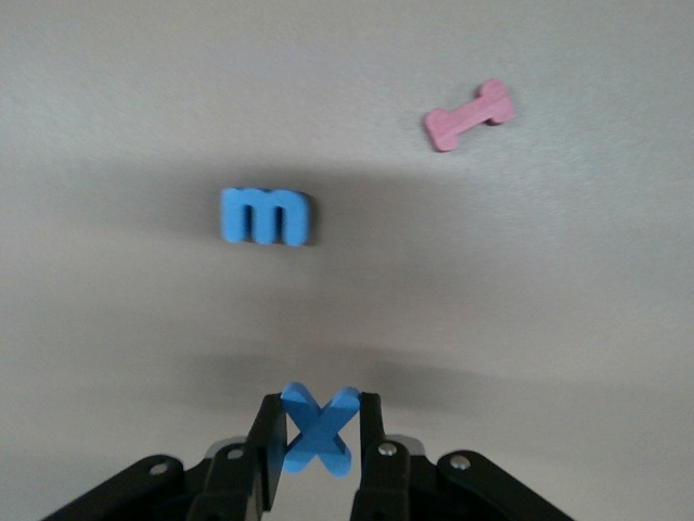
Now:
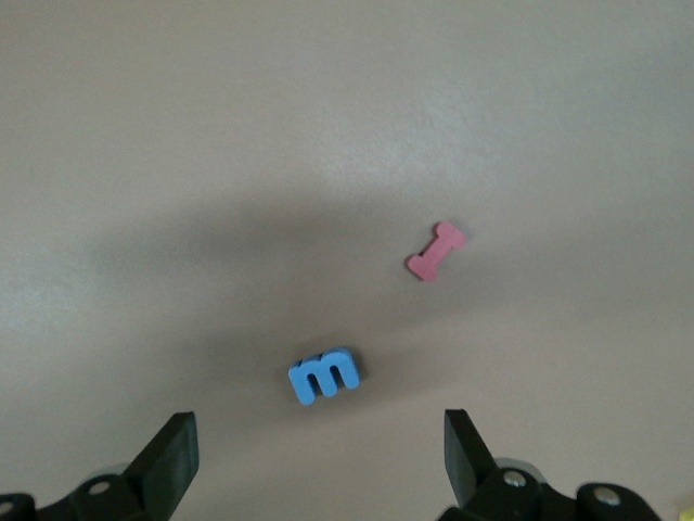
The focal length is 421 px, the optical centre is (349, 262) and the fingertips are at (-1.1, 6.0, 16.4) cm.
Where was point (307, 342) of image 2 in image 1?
[262, 168]
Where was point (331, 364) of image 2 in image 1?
[278, 203]
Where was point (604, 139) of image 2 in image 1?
out of view
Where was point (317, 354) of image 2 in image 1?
[266, 188]
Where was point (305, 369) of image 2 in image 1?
[244, 197]
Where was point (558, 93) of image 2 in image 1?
out of view
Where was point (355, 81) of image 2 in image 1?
out of view
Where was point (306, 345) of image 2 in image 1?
[259, 171]
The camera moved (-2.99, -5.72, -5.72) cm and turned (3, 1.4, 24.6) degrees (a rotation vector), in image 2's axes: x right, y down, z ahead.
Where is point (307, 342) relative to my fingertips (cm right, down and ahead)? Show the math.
Same point in image 1: (262, 168)
Lens distortion: small
Without the rotation = (262, 168) rotated by (-3, -1.4, -24.6) degrees = (226, 236)
Parallax in y = 236 - 342 = -106 px
Pixels from centre = 236 - 262 = -26 px
Depth = (focal length · move down - pixels from centre · move ahead) / parallax = (421 · (-5.72) - (-26) · (-5.72)) / (-106) = (-2408.12 - 148.72) / (-106) = -2556.84 / (-106) = 24.1 cm
Right of the camera = (x - centre x) · depth / focal length = (307 - 349) · 24.1 / 421 = -2.4 cm
Down from the camera = (y - centre y) · depth / focal length = (342 - 262) · 24.1 / 421 = 4.6 cm
From the fingertips = (right, down, depth) - fingertips = (-2.4, 4.6, 24.1) - (-1.1, 6.0, 16.4) = (-1.3, -1.4, 7.7) cm
Between the fingers? no
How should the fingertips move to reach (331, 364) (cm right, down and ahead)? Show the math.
Same point in image 1: (278, 203)
Lens distortion: small
Without the rotation = (278, 203) rotated by (-3, -1.4, -24.6) degrees = (254, 261)
Parallax in y = 261 - 364 = -103 px
Pixels from centre = 261 - 262 = -1 px
Depth = (focal length · move down - pixels from centre · move ahead) / parallax = (421 · (-5.72) - (-1) · (-5.72)) / (-103) = (-2408.12 - 5.72) / (-103) = -2413.84 / (-103) = 23.4 cm
Right of the camera = (x - centre x) · depth / focal length = (331 - 349) · 23.4 / 421 = -1.0 cm
Down from the camera = (y - centre y) · depth / focal length = (364 - 262) · 23.4 / 421 = 5.7 cm
From the fingertips = (right, down, depth) - fingertips = (-1.0, 5.7, 23.4) - (-1.1, 6.0, 16.4) = (0.1, -0.3, 7.0) cm
Between the fingers? no
